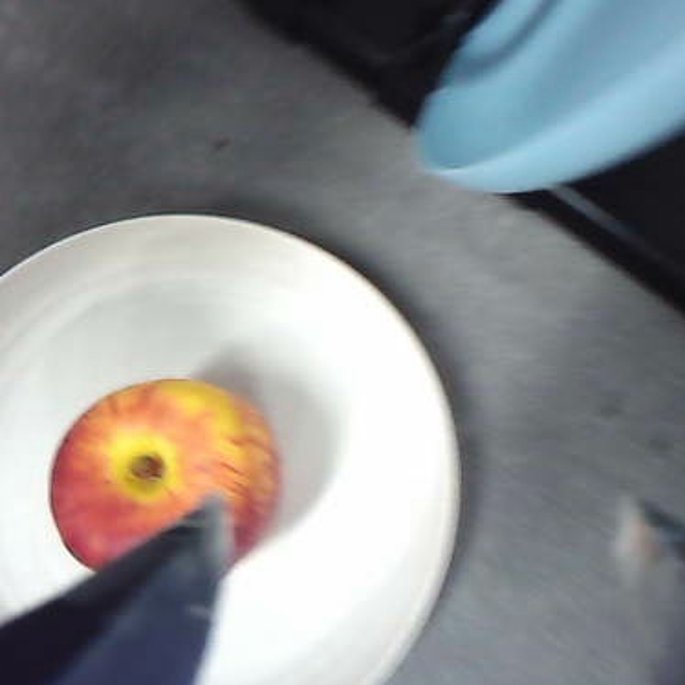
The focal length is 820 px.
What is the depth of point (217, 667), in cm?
30.1
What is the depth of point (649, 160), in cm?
33.5
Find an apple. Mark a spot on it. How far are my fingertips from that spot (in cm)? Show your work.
Where the fingertips would meet: at (424, 523), depth ≈ 13.4 cm
Apple: at (163, 444), depth ≈ 24.9 cm
Ahead = object depth − fingertip depth = 24.9 − 13.4 = 11.5 cm
Right of the fingertips ≈ -7.9 cm
Down from the fingertips ≈ -0.2 cm
Distance = √(ahead² + right² + down²) = √(11.5² + (-7.9)² + (-0.2)²) = 14.0 cm
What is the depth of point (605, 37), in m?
0.219
